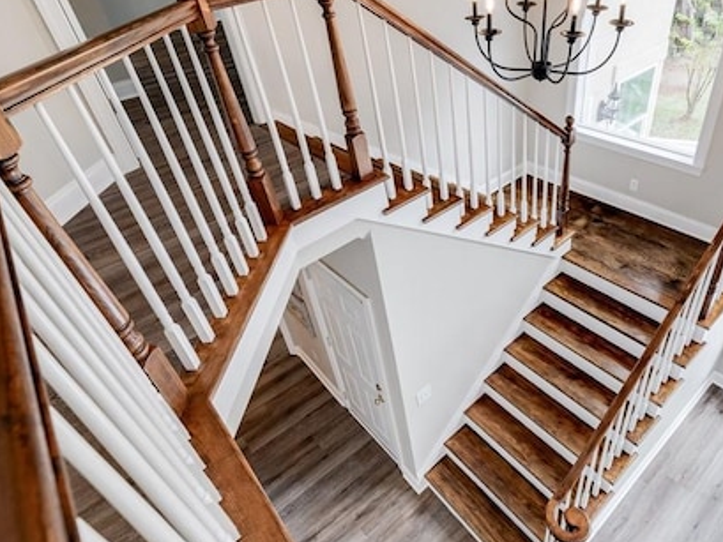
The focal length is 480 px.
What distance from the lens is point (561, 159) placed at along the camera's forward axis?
4452 mm

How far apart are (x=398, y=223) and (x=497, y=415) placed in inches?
84.4

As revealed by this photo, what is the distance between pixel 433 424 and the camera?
3.69m

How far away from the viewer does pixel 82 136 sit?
2986 millimetres

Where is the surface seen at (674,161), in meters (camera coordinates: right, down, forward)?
(2.54, -0.89, 3.52)

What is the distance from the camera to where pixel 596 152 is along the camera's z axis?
4074 mm

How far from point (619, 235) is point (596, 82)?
4.52 ft

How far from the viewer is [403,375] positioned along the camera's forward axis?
124 inches

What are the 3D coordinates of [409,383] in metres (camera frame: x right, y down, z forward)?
(0.34, 0.75, 3.23)

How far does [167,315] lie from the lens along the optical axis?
159 cm

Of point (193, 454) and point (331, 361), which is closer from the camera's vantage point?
point (193, 454)

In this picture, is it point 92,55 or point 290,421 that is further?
point 290,421

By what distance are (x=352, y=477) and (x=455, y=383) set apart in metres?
1.18

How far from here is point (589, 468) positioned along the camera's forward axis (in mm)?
2646

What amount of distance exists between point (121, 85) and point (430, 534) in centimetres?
448

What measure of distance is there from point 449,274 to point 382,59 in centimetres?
159

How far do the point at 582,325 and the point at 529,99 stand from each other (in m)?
2.25

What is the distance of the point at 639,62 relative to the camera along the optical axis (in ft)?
12.1

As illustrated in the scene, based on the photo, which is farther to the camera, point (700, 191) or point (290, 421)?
point (290, 421)

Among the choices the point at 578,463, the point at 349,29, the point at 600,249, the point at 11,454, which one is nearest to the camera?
the point at 11,454

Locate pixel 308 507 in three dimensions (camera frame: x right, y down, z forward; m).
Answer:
(-0.37, 1.81, 3.89)

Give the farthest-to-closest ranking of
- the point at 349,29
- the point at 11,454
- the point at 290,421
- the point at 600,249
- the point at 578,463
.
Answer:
the point at 290,421
the point at 600,249
the point at 349,29
the point at 578,463
the point at 11,454

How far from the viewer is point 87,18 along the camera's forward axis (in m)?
4.62
